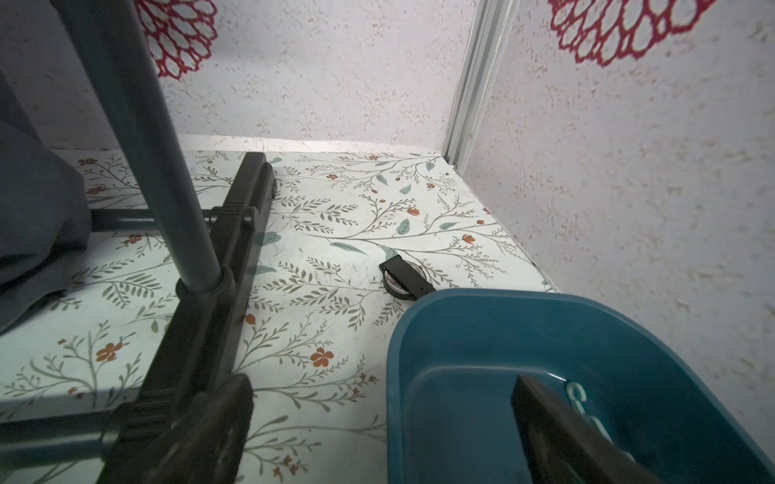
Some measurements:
How far does the blue bin at pixel (472, 338) sit from the gripper fingertips?
Answer: Around 109 mm.
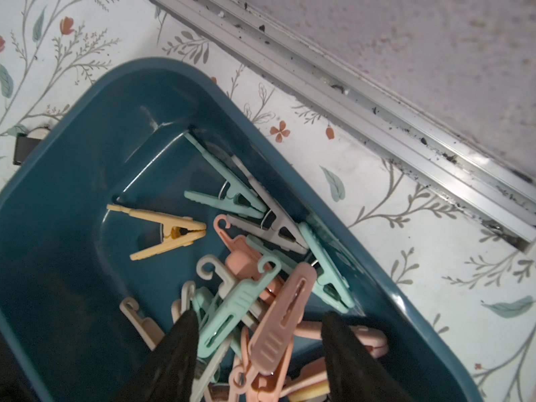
How far does the dark teal bin at pixel (60, 274) sit from the gripper fingertips?
Answer: Around 144 mm.
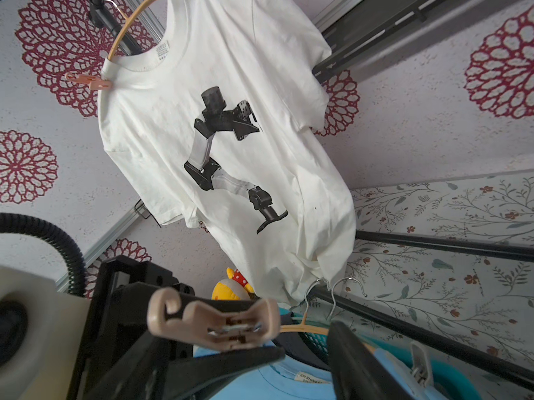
How far does the blue t-shirt at pixel (267, 392) sit from the gripper fingertips?
Answer: Around 293 mm.
